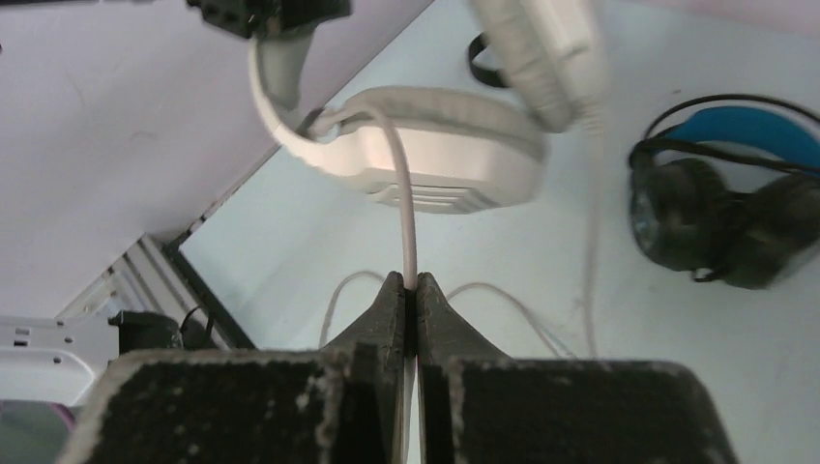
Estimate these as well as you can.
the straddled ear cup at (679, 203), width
I'd put it at 8.1 centimeters.
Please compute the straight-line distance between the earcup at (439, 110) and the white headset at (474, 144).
The distance is about 2.2 centimeters.
